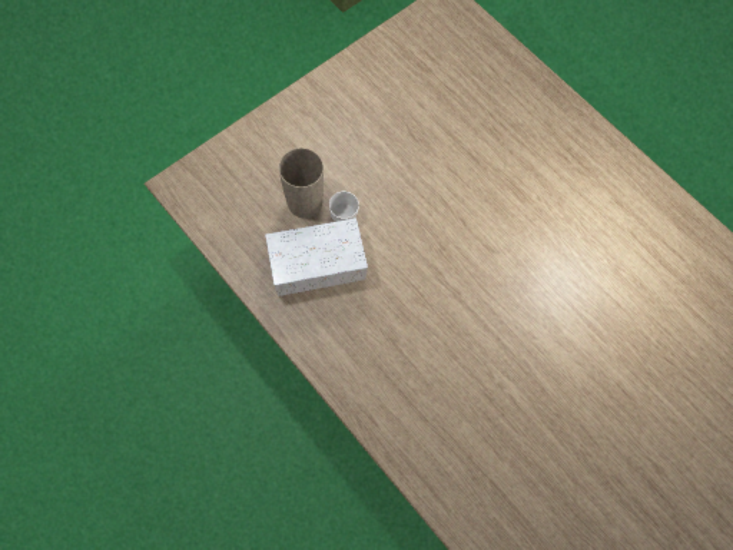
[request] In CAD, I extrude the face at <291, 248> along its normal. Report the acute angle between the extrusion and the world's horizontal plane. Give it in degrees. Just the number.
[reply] 90
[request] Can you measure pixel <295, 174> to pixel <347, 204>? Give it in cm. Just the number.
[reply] 12.5
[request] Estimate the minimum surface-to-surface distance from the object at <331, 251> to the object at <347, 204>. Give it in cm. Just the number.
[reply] 1.4
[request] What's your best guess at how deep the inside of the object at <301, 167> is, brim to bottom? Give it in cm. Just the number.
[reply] 14.6
